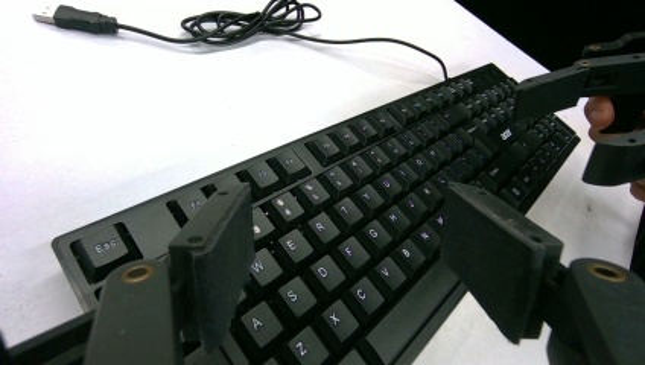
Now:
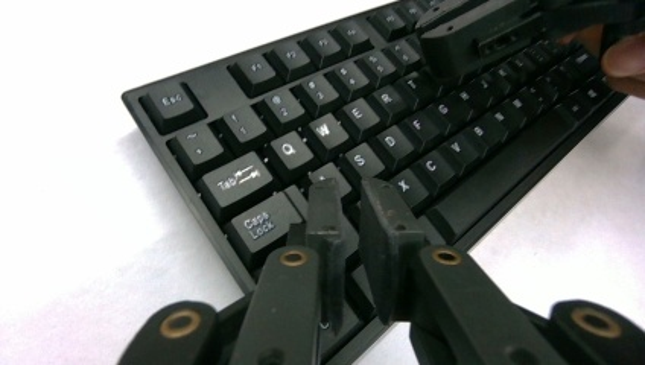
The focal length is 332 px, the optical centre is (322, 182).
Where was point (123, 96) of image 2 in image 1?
[54, 242]
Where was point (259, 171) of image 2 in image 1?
hidden
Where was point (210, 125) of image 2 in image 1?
hidden
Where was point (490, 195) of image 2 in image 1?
[418, 318]
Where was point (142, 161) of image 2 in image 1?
[67, 305]
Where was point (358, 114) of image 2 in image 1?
[292, 246]
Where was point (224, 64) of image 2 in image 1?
[164, 200]
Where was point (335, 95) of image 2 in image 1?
[271, 227]
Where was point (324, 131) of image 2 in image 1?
[259, 267]
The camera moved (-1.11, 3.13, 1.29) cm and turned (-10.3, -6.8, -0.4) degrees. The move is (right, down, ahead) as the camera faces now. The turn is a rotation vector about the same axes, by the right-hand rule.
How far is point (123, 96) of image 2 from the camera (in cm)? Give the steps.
In image 1: (54, 242)
Lens distortion: small
Corrected for the turn = (54, 242) rotated by (10.3, 6.8, 0.4) degrees = (117, 178)
Parallax in y = 178 - 96 = 82 px
Pixels from centre = 178 - 182 = -4 px
Depth = (focal length * move down - pixels from centre * move ahead) / parallax = (332 * 3.13 - (-4) * 1.29) / 82 = (1039.16 - (-5.16)) / 82 = 1044.32 / 82 = 12.7 cm
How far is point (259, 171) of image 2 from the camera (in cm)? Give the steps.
In image 1: hidden, so can't triangulate
Depth by eye: about 12.2 cm
